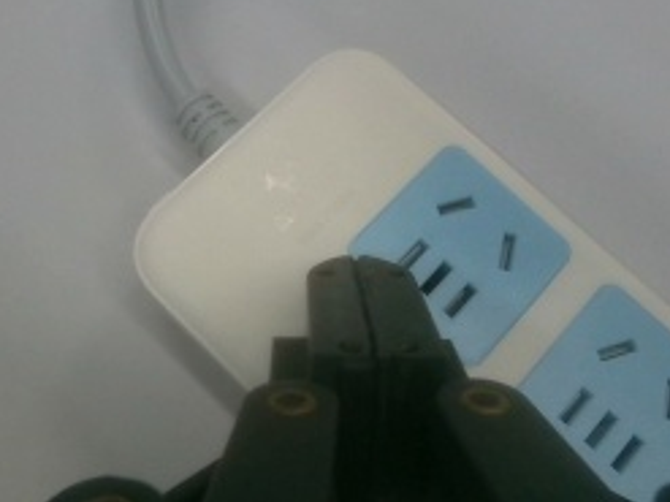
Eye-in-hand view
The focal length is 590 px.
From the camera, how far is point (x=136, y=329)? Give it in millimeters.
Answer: 138 mm.
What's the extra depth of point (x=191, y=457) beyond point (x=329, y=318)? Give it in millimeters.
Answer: 49 mm.
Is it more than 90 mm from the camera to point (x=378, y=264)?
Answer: Yes.
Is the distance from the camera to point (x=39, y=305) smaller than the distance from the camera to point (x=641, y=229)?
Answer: Yes.
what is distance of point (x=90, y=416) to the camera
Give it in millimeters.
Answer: 132 mm.
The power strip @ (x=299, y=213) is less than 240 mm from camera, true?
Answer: Yes.
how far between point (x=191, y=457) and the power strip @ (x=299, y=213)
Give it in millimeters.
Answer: 62 mm.
